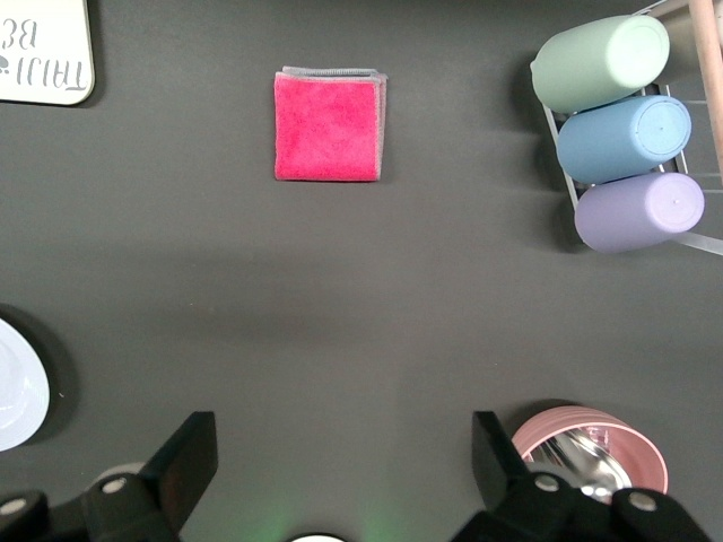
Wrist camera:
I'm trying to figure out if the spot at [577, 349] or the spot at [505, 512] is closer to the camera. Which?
the spot at [505, 512]

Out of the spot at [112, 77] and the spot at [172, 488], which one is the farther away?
the spot at [112, 77]

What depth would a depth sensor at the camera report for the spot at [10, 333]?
54.7 cm

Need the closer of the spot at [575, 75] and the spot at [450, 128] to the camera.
the spot at [575, 75]

